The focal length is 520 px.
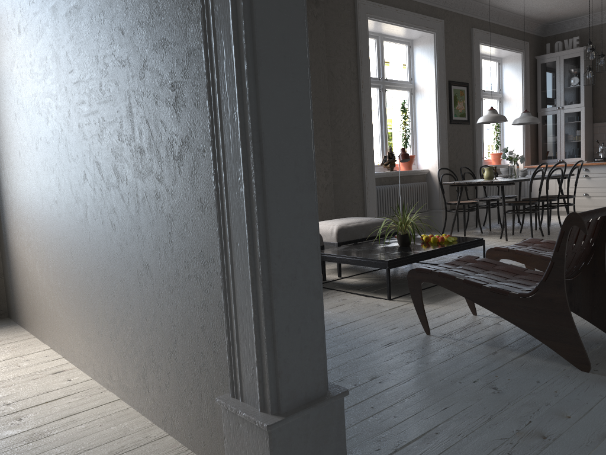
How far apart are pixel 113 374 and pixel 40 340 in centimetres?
124

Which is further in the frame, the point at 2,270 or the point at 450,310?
the point at 2,270

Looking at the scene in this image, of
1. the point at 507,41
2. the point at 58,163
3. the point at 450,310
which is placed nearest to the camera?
the point at 58,163

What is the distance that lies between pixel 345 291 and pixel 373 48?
9.35 m

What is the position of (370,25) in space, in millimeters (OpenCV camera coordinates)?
(572, -2563, 6648)

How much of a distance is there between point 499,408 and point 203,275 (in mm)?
1260

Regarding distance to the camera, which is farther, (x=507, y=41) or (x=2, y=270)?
(x=507, y=41)

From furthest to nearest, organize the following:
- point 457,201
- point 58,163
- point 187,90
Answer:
point 457,201, point 58,163, point 187,90

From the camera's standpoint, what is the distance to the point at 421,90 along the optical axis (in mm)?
7535

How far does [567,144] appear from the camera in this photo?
29.6 ft

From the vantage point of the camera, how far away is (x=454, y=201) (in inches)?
285

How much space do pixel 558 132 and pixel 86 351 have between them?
339 inches

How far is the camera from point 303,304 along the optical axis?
145cm

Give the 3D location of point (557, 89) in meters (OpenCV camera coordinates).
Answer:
(3.99, -2.36, 9.01)

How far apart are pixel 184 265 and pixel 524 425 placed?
4.38ft

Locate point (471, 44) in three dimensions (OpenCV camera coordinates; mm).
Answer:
(2204, -2761, 7928)

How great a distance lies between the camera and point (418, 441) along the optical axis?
1.83 metres

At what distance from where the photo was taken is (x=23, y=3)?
8.98ft

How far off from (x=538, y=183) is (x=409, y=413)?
309 inches

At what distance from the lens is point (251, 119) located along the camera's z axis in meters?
1.33

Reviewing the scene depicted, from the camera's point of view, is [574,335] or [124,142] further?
[574,335]

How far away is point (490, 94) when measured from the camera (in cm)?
904

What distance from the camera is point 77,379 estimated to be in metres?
2.59
